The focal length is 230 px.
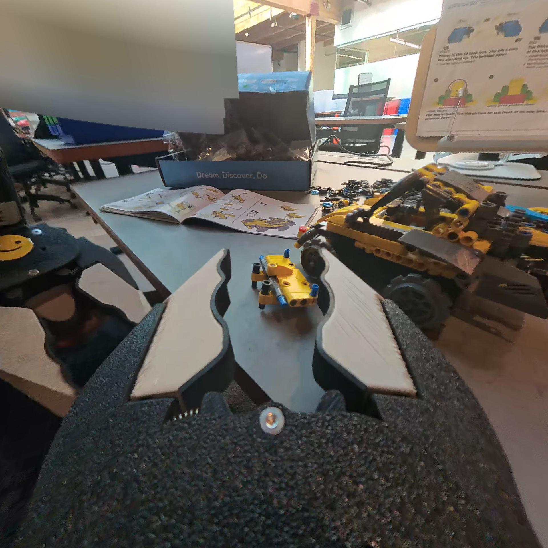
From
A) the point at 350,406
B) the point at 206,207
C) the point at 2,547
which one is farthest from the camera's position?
the point at 206,207

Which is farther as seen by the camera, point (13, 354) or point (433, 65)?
point (433, 65)

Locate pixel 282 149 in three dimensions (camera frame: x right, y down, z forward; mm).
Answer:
(16, -240, 443)

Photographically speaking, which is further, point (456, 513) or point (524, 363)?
point (524, 363)

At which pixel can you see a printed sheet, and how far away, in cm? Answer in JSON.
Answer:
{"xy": [480, 74], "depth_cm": 41.5}

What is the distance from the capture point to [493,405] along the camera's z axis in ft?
0.40

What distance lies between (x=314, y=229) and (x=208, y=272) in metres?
0.15

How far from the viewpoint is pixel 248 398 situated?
15.4 cm

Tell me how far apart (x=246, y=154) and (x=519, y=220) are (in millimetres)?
447

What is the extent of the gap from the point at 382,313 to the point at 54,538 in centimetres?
9.5

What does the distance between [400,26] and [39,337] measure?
25.169 ft

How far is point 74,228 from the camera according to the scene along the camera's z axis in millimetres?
2209

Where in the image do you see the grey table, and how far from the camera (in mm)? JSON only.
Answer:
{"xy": [183, 255], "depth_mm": 266}

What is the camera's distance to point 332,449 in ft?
0.15

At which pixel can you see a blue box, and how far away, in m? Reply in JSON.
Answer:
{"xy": [237, 175], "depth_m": 0.458}

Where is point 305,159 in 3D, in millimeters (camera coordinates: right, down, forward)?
(61, -223, 447)

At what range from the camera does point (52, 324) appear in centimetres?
18.3

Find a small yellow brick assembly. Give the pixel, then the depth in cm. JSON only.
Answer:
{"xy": [283, 281], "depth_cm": 18.1}

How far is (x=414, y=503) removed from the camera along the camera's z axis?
0.133ft

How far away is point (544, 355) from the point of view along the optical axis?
14.2 centimetres

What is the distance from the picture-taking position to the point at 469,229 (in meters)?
0.15

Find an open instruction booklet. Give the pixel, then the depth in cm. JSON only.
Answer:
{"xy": [213, 210], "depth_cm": 34.1}
